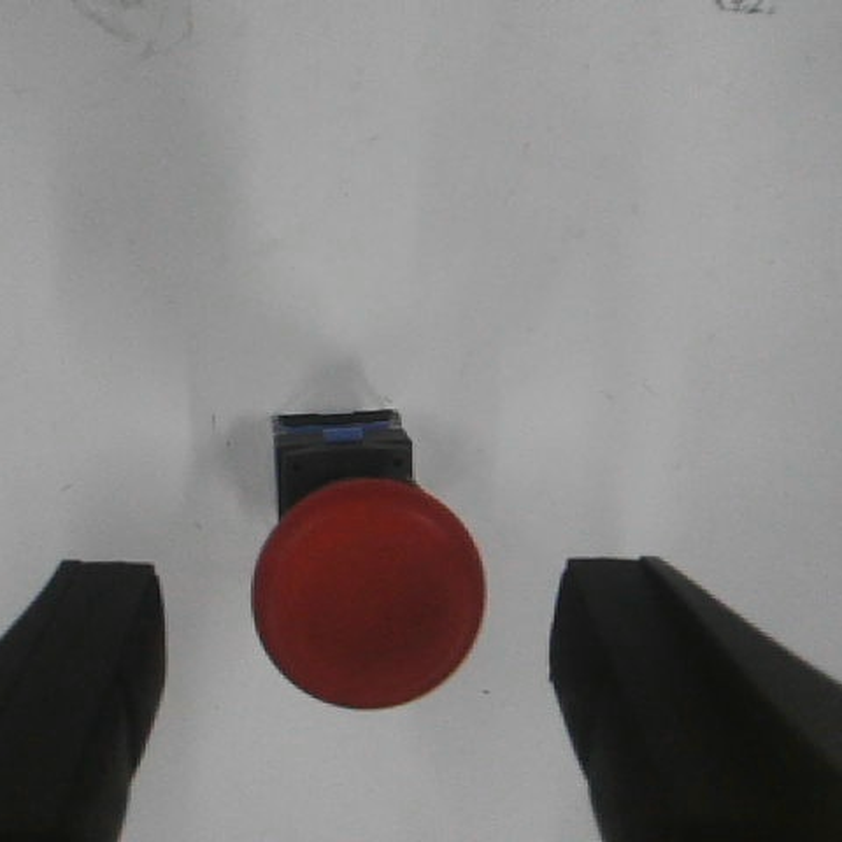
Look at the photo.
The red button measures 3.9 cm across.
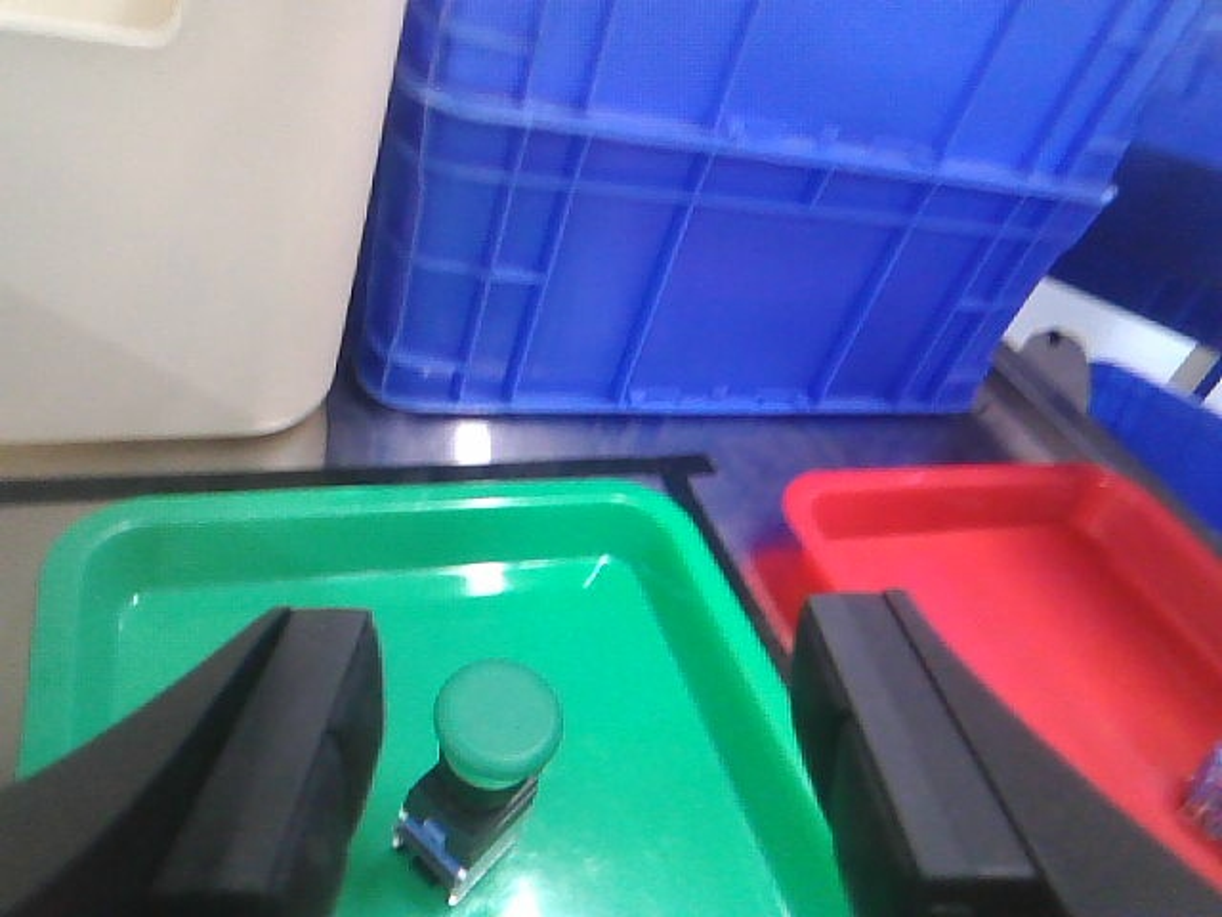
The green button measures 3.5 cm across.
